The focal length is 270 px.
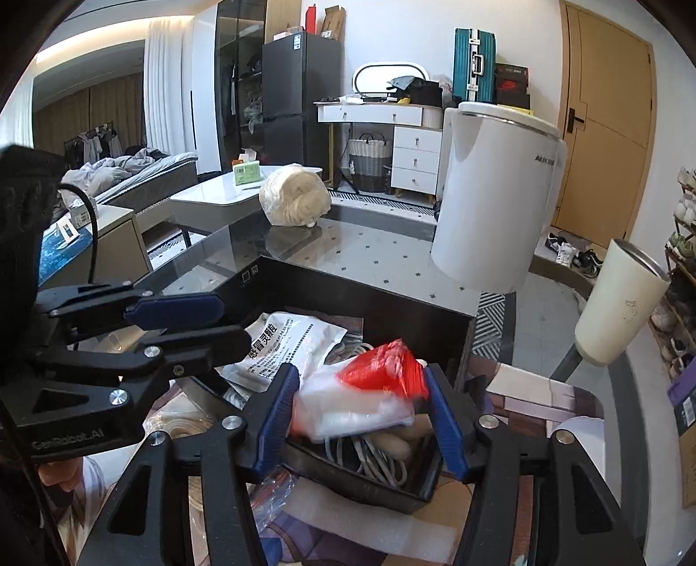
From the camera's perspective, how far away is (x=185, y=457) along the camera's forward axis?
0.059 meters

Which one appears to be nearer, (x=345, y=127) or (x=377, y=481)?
(x=377, y=481)

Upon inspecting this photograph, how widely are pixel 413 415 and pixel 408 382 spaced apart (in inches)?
0.60

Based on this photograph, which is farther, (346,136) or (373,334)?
(346,136)

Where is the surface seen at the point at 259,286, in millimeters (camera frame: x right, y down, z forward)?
(-76, 3, 225)

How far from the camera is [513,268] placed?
297 millimetres

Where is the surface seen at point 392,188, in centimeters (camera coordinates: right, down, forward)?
(34.4, -74.3, 203.6)

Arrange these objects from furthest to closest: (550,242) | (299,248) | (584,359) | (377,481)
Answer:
(550,242), (299,248), (584,359), (377,481)

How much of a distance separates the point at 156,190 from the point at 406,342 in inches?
75.04

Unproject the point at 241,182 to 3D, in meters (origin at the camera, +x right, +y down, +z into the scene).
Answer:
(-0.480, -0.458, 1.104)

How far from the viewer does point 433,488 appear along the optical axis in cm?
7.9

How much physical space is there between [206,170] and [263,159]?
105.8 cm

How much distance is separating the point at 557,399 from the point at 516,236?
18.9 centimetres

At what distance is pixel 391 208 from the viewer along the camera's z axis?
1.886 metres

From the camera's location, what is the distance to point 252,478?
61 mm

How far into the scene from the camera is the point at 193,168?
5.323 ft

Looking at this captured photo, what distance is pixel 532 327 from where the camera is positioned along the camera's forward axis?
0.847 ft

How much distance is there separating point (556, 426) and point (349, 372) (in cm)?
19.5

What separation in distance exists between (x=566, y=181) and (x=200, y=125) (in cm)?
378.7

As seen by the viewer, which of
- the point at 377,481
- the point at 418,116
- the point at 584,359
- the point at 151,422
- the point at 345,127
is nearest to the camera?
the point at 377,481

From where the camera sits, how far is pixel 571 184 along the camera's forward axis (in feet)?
5.108

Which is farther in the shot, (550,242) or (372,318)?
(550,242)

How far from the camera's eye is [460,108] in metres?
0.253
